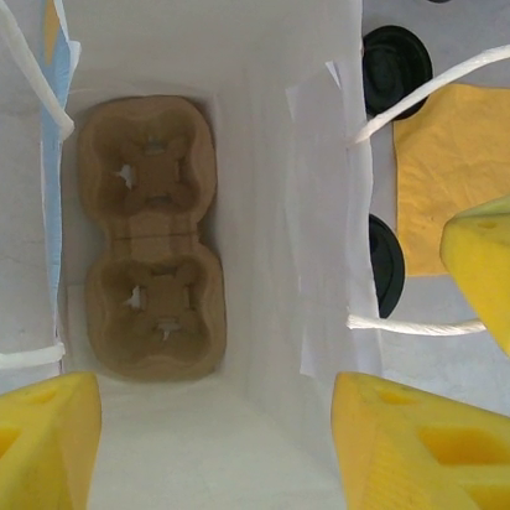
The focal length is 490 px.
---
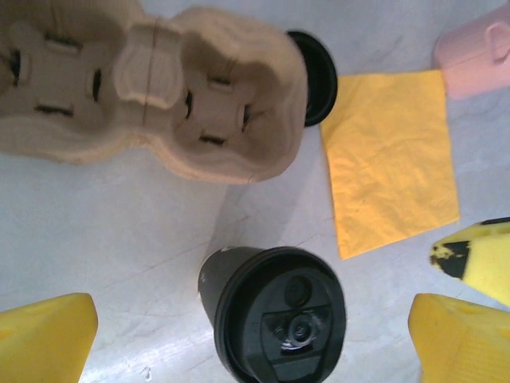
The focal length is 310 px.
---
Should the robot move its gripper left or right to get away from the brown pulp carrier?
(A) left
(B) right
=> B
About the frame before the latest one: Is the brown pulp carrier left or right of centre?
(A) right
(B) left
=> B
